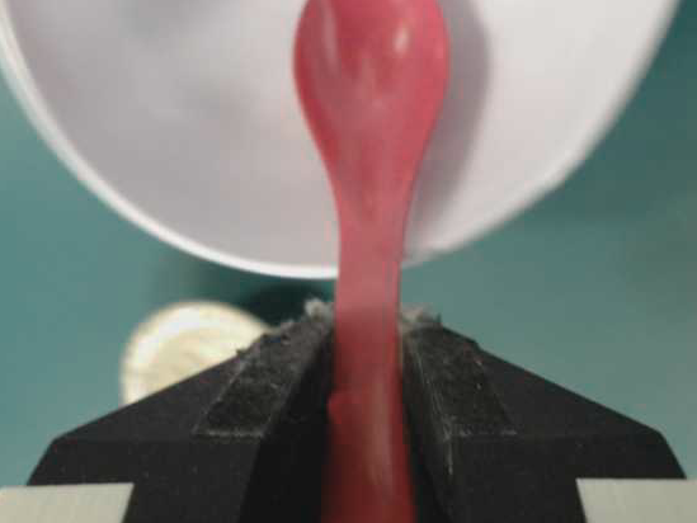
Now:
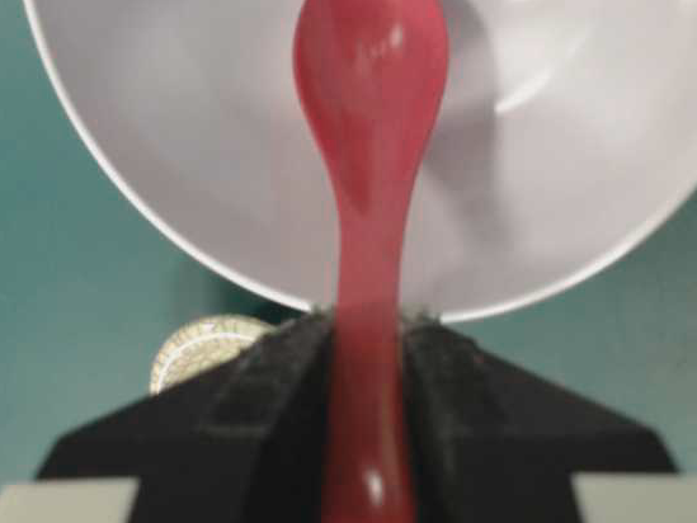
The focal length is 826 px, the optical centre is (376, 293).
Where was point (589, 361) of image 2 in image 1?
[566, 328]
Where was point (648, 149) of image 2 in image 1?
[571, 78]
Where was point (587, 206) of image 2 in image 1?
[518, 142]
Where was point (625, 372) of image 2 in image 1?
[603, 337]
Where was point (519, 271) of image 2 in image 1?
[454, 210]
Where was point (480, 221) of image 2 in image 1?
[422, 171]
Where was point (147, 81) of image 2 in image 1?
[95, 55]
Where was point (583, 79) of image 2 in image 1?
[517, 26]
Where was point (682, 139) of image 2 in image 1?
[600, 61]
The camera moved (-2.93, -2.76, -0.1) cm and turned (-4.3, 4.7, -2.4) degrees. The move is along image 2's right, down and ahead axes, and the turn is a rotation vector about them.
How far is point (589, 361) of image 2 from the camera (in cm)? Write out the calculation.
Match in image 1: (566, 328)
Lens distortion: small
Without the rotation = (566, 328) rotated by (4.3, -4.7, 2.4) degrees = (495, 272)
Shift in x = 495 - 589 = -94 px
Pixels from centre = 495 - 376 = 119 px
Depth = (focal length × move right - pixels from centre × move ahead) / shift = (826 × (-2.93) - 119 × (-0.1)) / (-94) = (-2420.18 - (-11.9)) / (-94) = -2408.28 / (-94) = 25.6 cm
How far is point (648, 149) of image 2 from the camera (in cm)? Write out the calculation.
Match in image 1: (571, 78)
Lens distortion: small
Without the rotation = (571, 78) rotated by (4.3, -4.7, 2.4) degrees = (514, 22)
Shift in x = 514 - 648 = -134 px
Pixels from centre = 514 - 376 = 138 px
Depth = (focal length × move right - pixels from centre × move ahead) / shift = (826 × (-2.93) - 138 × (-0.1)) / (-134) = (-2420.18 - (-13.8)) / (-134) = -2406.38 / (-134) = 18.0 cm
